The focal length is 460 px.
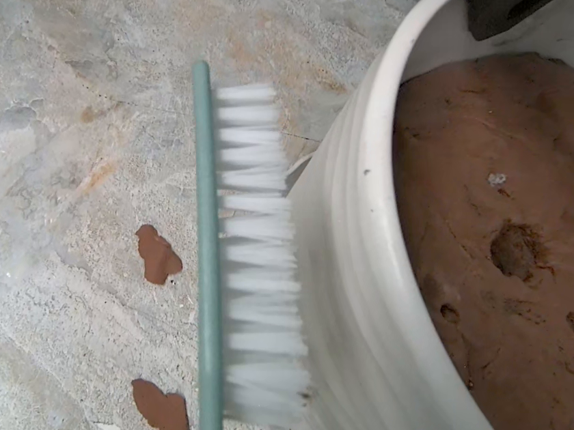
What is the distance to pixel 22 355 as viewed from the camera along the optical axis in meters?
0.23

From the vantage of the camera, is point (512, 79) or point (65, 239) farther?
point (65, 239)

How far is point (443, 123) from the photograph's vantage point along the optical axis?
0.18m

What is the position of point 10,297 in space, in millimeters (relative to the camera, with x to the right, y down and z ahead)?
(-154, 44, 235)

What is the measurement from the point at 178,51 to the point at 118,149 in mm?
74

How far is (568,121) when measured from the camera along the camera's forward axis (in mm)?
192

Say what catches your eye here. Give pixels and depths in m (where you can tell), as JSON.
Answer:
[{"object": "scrub brush", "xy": [256, 250], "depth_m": 0.097}, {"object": "ceramic pot", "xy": [351, 337]}, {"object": "pitted brown soil mound", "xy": [564, 278], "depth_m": 0.174}]

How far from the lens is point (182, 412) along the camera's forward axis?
253 mm

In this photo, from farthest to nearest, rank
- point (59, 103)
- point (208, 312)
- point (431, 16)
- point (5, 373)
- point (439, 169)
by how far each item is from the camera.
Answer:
point (59, 103), point (5, 373), point (439, 169), point (431, 16), point (208, 312)

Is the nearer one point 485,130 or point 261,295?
point 261,295

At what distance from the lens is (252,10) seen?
308mm

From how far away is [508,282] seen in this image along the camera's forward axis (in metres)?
0.17

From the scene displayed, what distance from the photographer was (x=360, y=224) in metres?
0.11

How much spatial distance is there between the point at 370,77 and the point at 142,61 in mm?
201

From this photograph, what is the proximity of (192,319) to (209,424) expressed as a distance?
18.9 cm

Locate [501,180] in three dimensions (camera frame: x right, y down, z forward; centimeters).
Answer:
(7.1, -1.2, 17.6)

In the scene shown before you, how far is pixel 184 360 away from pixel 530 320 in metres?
0.17

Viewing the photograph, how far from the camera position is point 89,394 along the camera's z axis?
0.788 feet
